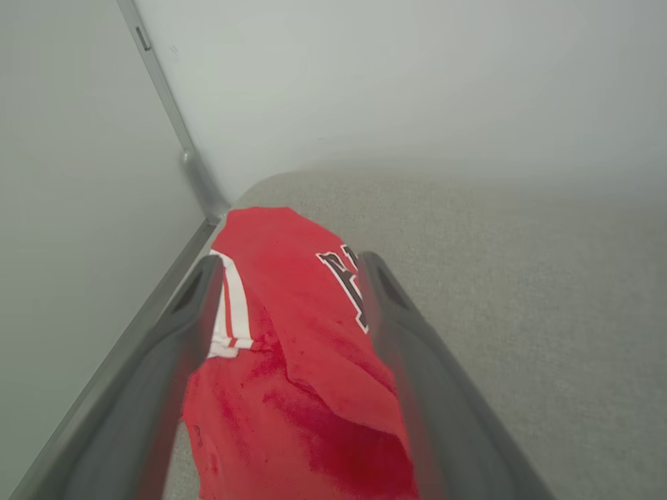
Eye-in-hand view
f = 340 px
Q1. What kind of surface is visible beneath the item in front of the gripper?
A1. The item is on a plain grey surface enclosed by pale walls.

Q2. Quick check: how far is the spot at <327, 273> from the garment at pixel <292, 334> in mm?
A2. 58mm

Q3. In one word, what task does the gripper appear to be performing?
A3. Grasping

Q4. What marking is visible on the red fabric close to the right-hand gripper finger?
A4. Black lettering with a white outline

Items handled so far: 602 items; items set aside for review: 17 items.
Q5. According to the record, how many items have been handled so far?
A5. 602 items

